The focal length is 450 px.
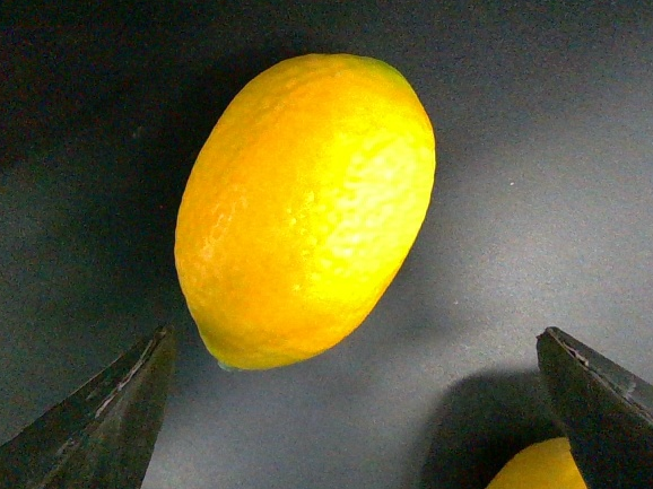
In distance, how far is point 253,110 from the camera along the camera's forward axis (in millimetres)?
94

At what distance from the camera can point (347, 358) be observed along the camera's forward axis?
14.8cm

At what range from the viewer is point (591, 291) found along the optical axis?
146 mm

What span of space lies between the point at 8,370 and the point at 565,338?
167 millimetres

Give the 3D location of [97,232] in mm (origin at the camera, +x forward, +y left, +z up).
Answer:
(142, 73, 4)

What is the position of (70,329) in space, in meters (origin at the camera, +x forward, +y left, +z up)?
(0.146, 0.085, -0.028)

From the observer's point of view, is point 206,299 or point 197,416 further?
point 197,416

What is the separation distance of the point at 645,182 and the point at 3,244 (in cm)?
20.5

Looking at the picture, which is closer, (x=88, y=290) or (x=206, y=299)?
(x=206, y=299)

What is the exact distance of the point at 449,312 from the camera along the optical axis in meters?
0.15

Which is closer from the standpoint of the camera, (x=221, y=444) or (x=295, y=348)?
(x=295, y=348)

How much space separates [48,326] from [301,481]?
10.0 centimetres

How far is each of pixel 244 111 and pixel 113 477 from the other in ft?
0.24

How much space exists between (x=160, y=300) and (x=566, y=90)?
0.469 feet

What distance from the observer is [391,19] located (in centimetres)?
13.3

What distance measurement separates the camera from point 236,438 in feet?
0.50

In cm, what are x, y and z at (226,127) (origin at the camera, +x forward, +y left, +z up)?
(9.8, 2.2, 2.6)

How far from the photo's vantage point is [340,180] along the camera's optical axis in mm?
87

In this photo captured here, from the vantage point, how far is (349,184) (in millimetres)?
87

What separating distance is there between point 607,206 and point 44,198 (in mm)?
178

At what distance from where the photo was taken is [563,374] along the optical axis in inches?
3.66
